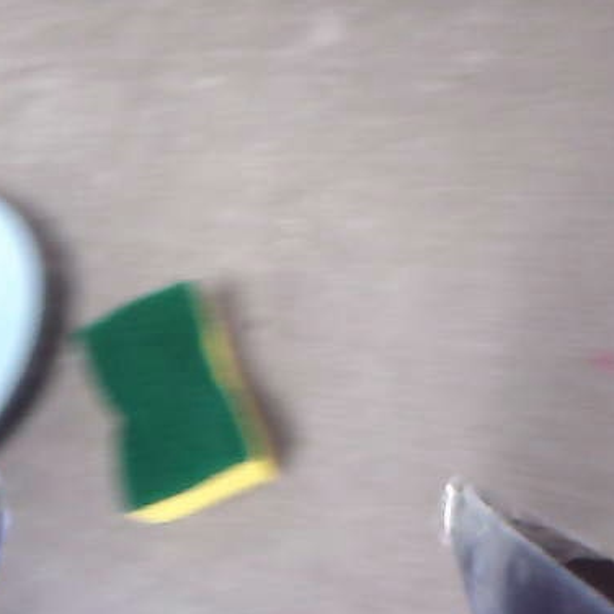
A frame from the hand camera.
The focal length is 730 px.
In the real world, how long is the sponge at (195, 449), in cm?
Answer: Maybe 10.5 centimetres.
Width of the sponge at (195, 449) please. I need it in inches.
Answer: Around 2.6 inches across.
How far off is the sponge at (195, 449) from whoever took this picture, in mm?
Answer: 323 millimetres.
